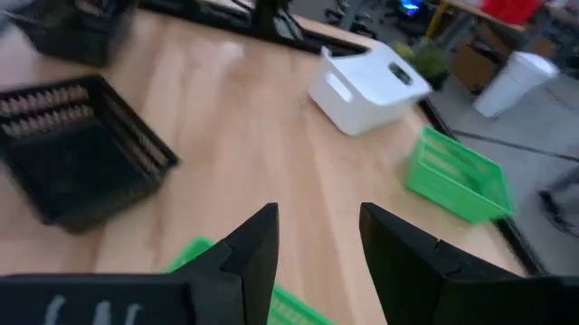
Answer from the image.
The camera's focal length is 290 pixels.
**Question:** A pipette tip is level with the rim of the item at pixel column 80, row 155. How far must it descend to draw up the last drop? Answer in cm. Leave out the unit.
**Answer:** 5.0

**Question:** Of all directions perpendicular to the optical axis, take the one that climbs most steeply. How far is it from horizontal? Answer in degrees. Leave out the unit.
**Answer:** 46

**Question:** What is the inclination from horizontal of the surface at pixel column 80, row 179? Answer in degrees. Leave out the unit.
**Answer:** 1

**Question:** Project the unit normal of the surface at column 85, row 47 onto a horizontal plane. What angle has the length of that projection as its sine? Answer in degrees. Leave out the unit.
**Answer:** 81

